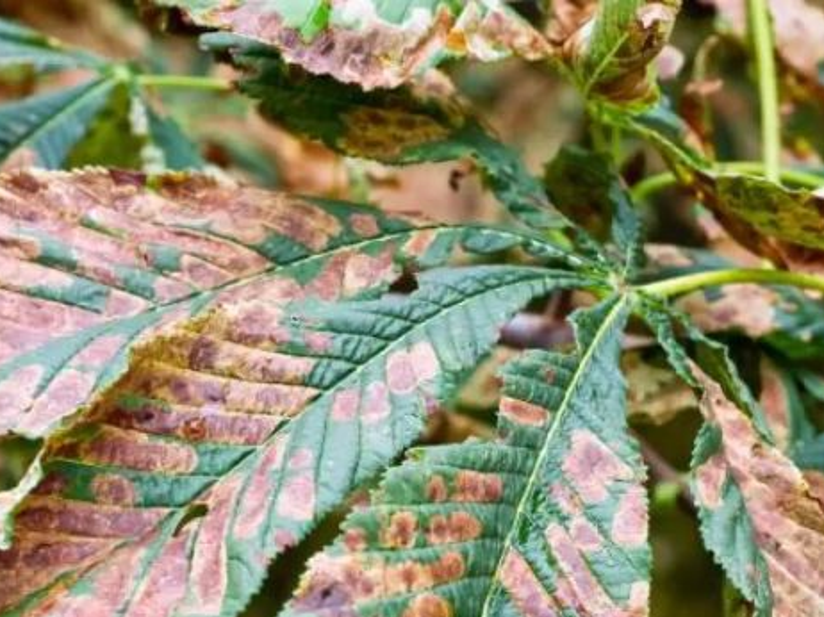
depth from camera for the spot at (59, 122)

0.57 metres.

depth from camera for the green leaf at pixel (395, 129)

0.51 metres.

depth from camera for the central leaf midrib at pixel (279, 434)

0.44 metres.

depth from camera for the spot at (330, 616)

0.41 metres.

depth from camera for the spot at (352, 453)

0.44 metres.

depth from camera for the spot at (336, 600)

0.41 metres.

